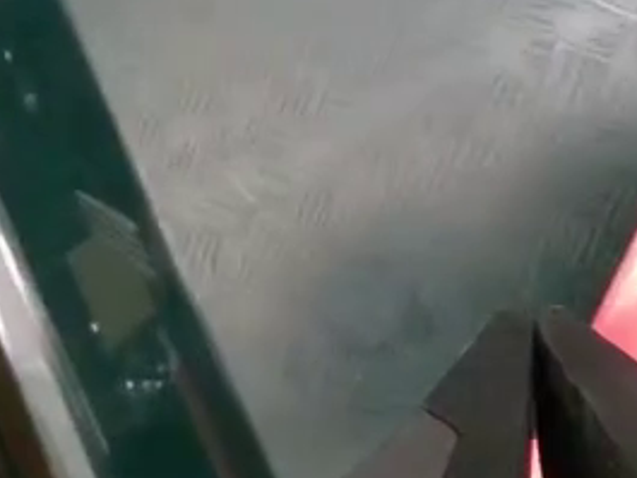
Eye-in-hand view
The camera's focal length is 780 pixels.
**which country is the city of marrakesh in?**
marrakesh is in morocco.

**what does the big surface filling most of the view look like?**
it's a dull grey surface with lots of small scuffs or streaks on it.

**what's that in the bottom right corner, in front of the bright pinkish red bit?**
dark gripper fingers

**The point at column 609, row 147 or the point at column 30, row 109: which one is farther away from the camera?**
The point at column 30, row 109.

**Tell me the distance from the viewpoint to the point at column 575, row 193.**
12.0 cm.

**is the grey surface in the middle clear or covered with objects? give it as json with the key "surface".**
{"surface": "clear"}

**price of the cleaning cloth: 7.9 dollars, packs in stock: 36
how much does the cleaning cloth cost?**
the cleaning cloth costs 7.9 dollars.

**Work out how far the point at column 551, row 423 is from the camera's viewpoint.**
8.5 cm.

